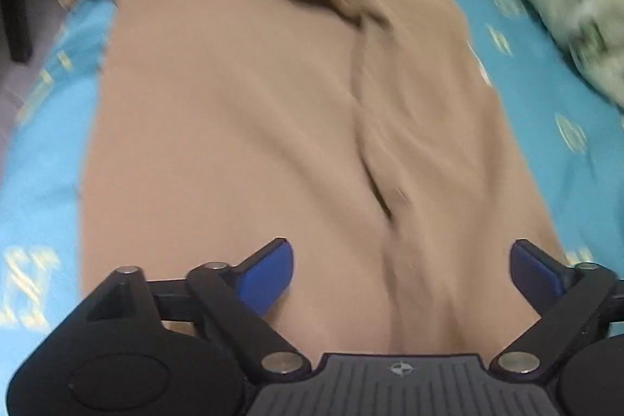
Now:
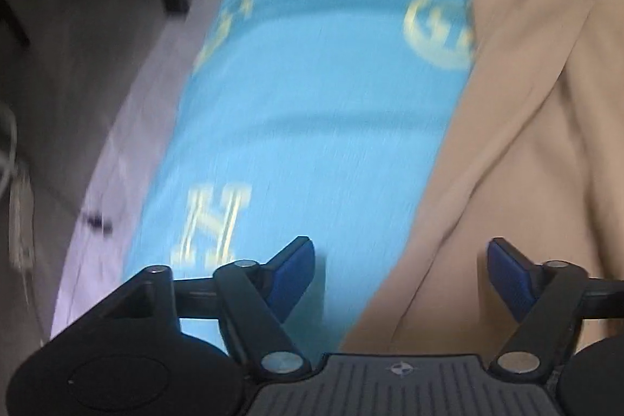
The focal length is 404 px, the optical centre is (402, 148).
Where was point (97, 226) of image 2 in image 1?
out of view
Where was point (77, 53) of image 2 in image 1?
out of view
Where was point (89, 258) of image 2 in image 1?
out of view
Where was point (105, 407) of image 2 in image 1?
on the gripper
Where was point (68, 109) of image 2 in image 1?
out of view
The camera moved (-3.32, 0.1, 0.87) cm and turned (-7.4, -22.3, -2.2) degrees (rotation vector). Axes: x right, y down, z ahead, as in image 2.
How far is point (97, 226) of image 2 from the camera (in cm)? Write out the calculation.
Same point in image 1: out of view, so can't triangulate
Estimated depth ≈ 56.8 cm
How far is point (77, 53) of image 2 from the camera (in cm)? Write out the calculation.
Same point in image 1: out of view, so can't triangulate
Estimated depth ≈ 71.1 cm
